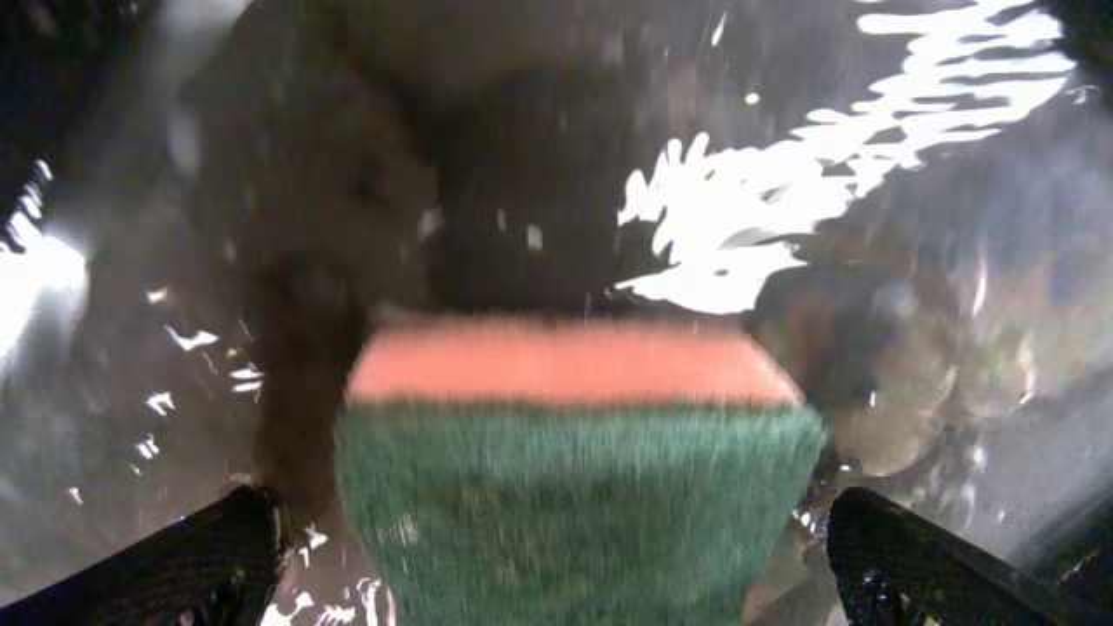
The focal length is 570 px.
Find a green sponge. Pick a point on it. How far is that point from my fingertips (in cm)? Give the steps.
Where the fingertips would meet: at (552, 514), depth ≈ 9.5 cm
Green sponge: at (543, 515), depth ≈ 7.4 cm
Ahead = object depth − fingertip depth = 7.4 − 9.5 = -2.1 cm
Right of the fingertips ≈ -0.1 cm
Down from the fingertips ≈ -0.7 cm
Total distance = √(ahead² + right² + down²) = √((-2.1)² + (-0.1)² + (-0.7)²) = 2.2 cm
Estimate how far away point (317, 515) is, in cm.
9.6
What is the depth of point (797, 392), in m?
0.093
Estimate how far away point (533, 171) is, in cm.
8.1
